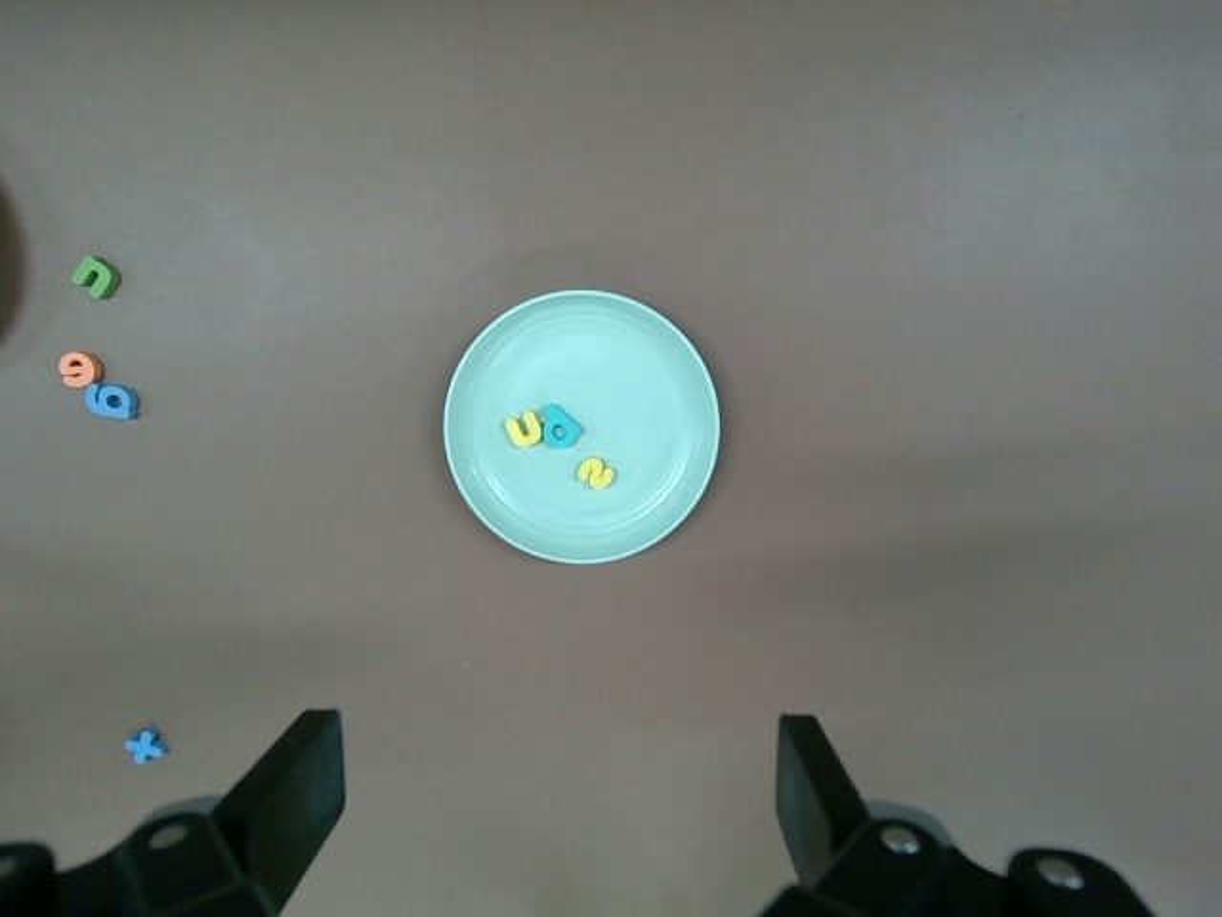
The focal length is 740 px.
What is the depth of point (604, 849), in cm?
62.1
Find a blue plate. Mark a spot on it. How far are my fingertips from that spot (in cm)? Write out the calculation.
Where the fingertips would meet: pixel (567, 730), depth ~ 16.4 cm
Blue plate: pixel (587, 352), depth ~ 54.0 cm
Forward = object depth - fingertip depth = 54.0 - 16.4 = 37.6 cm
Right of the fingertips ~ -1.0 cm
Down from the fingertips ~ -13.9 cm
Total distance = sqrt(forward**2 + right**2 + down**2) = sqrt(37.6**2 + (-1.0)**2 + (-13.9)**2) = 40.1 cm
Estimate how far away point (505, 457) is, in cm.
55.3
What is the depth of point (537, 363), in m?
0.542
